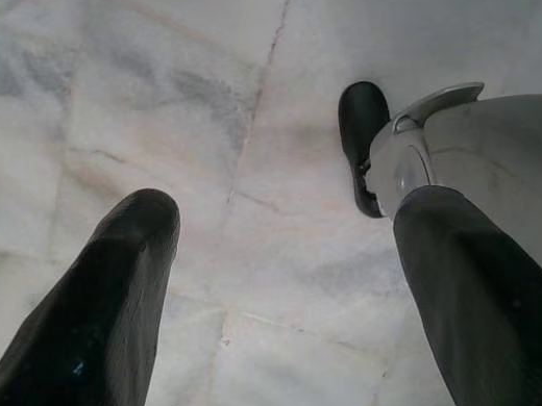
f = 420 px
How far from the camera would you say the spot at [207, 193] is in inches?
24.3 inches
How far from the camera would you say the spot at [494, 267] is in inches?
2.7 inches
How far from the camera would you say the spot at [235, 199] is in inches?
24.4 inches
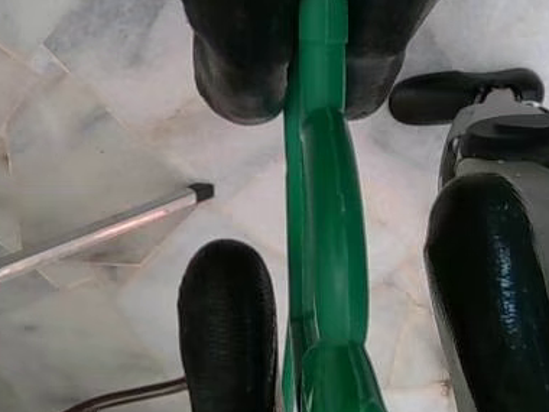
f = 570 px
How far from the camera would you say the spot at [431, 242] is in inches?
3.5 inches
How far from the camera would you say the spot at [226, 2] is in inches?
2.5 inches
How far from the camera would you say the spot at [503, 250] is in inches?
3.3 inches
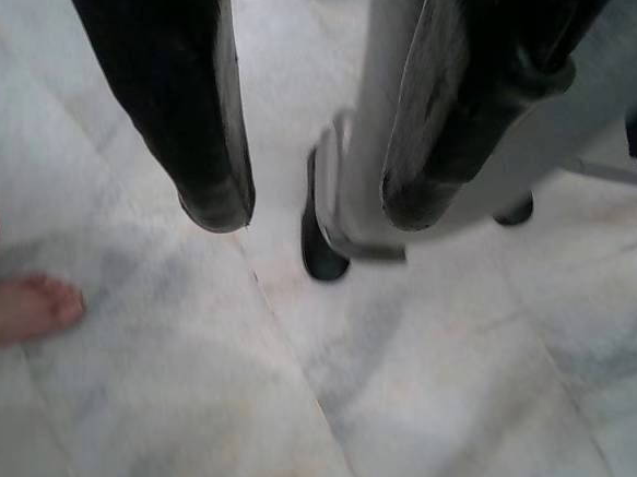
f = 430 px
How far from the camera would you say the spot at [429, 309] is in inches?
23.2 inches
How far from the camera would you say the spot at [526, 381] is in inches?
23.2 inches
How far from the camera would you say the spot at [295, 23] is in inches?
24.2 inches
